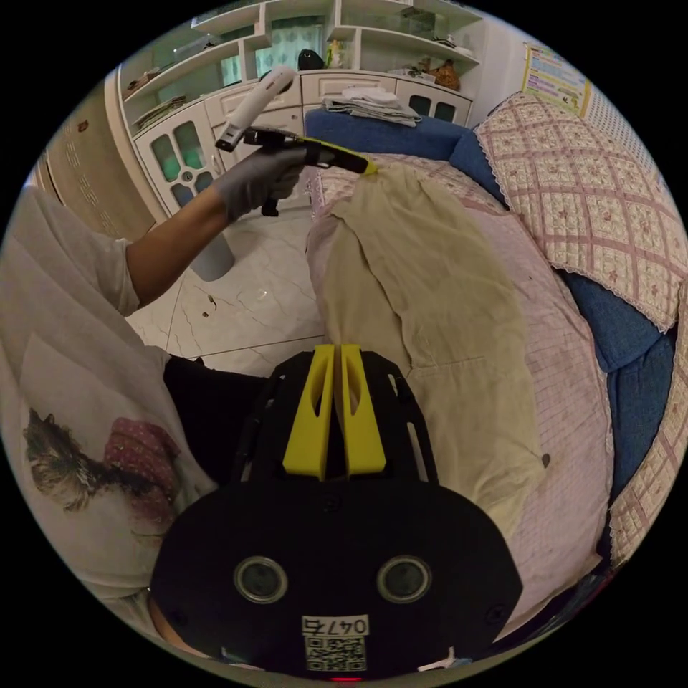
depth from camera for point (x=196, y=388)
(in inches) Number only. 10.5
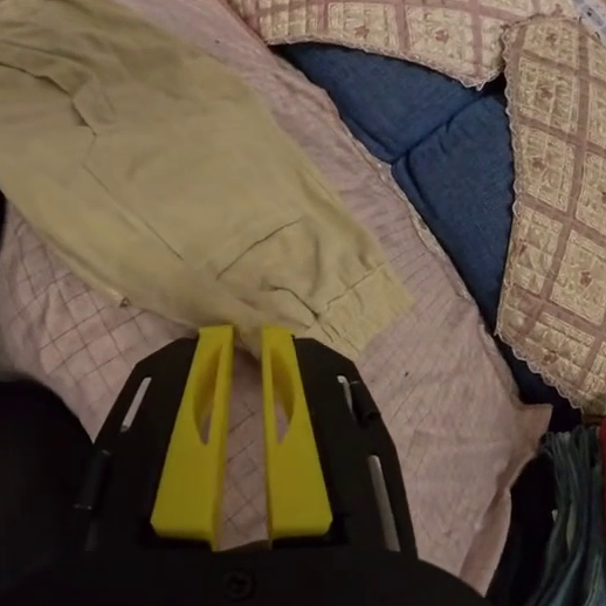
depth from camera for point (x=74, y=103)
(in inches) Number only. 9.4
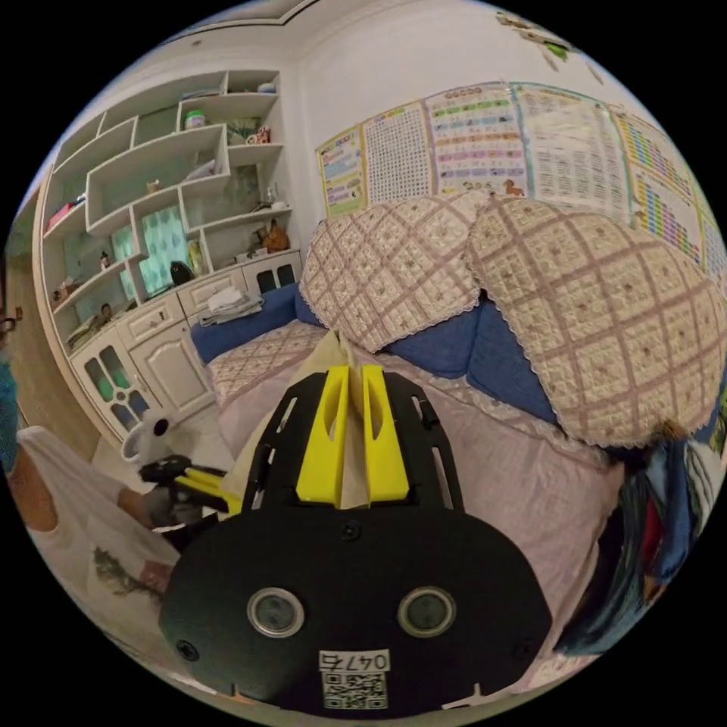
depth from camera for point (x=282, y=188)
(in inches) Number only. 52.8
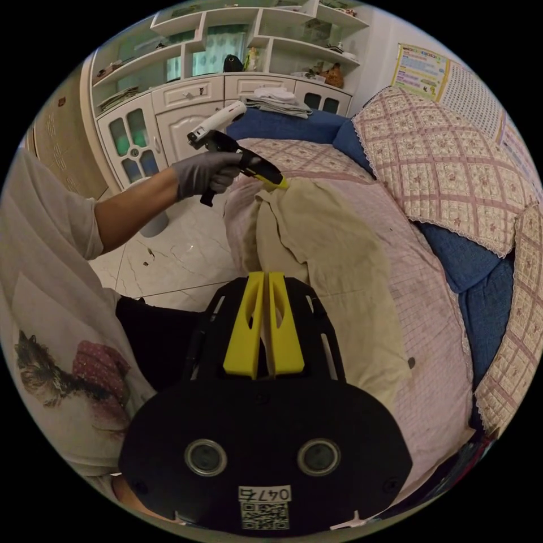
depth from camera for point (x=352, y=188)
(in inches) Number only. 20.6
